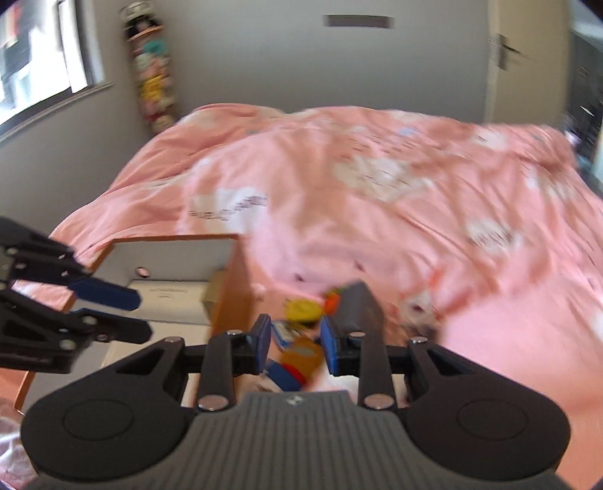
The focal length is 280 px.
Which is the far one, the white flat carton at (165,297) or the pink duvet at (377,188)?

the pink duvet

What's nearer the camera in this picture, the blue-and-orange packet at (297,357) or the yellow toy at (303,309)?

the blue-and-orange packet

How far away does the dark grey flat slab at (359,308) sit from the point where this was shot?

approx. 321 mm

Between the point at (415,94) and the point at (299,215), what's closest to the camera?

the point at (299,215)

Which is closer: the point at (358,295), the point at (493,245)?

the point at (358,295)

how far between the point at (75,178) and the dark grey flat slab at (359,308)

approx. 1736 mm

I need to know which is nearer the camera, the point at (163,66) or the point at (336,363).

the point at (336,363)

